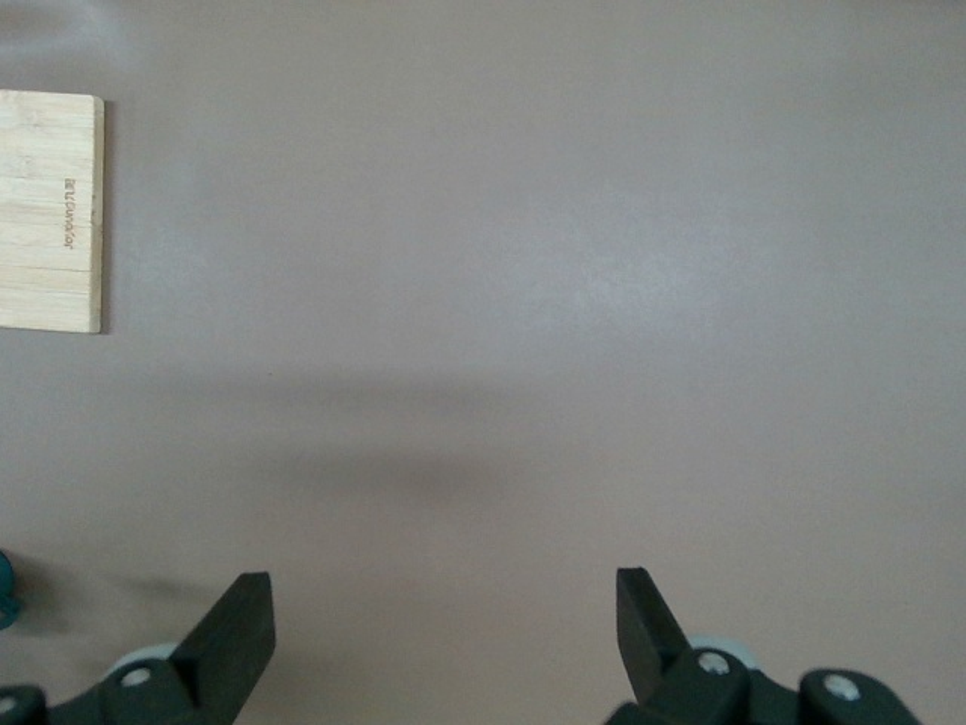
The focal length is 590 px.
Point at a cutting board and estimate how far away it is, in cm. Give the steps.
Position in the image: (52, 132)
Opposite edges: (52, 94), (52, 330)
Size in pixels = 330 - 94 = 236 px
Physical size: about 23.6 cm
Depth = focal length * physical size / size in pixels = 590 * 23.6 / 236 = 59.0 cm
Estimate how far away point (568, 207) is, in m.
0.57
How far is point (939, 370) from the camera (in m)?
0.56
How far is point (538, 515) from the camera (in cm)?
59.3
